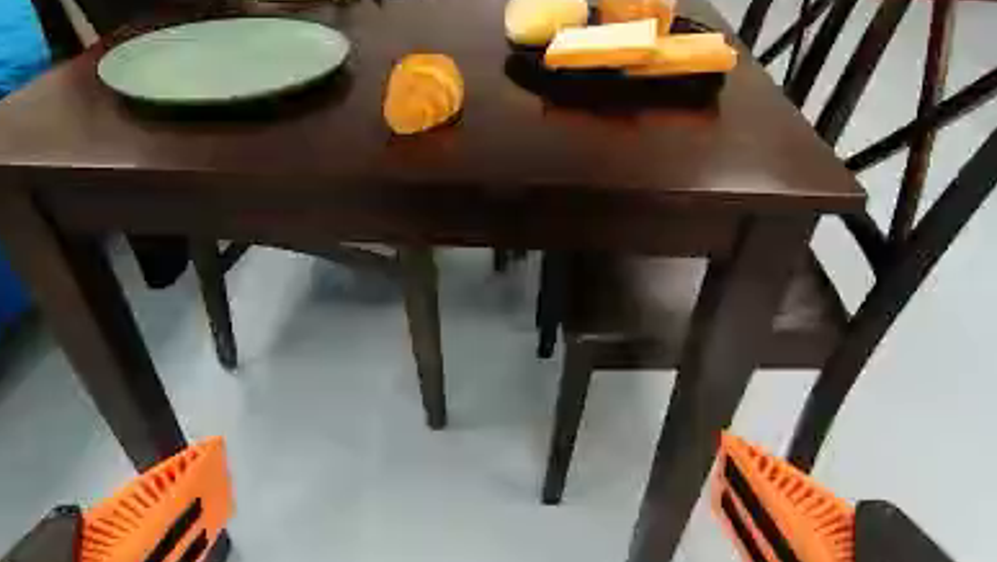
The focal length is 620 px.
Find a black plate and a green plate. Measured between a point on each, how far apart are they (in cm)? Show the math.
Black plate: at (573, 86), depth ≈ 63.7 cm
Green plate: at (233, 60), depth ≈ 67.9 cm
Gap in the image plane ≈ 37.1 cm
Depth gap = 67.9 - 63.7 = 4.2 cm
Distance = √(gap in the image plane² + depth gap²) = √(37.1² + 4.2²) = 37.3 cm
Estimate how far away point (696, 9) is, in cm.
84.8
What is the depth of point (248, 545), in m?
0.995
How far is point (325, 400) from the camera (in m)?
1.230
